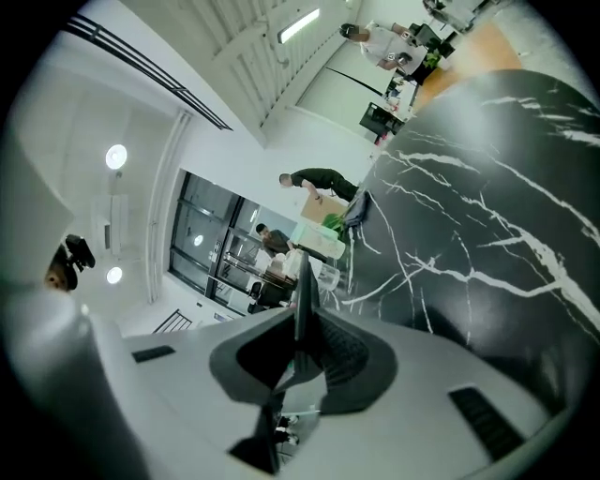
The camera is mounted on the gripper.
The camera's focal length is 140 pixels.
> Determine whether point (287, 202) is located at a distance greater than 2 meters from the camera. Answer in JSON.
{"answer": true}
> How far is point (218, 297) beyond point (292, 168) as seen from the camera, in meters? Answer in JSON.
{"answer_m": 1.13}
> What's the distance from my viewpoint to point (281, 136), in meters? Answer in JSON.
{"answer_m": 2.64}
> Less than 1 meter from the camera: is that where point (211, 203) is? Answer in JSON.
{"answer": false}
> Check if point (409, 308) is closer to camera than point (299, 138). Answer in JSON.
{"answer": true}
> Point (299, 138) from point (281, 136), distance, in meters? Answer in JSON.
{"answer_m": 0.39}
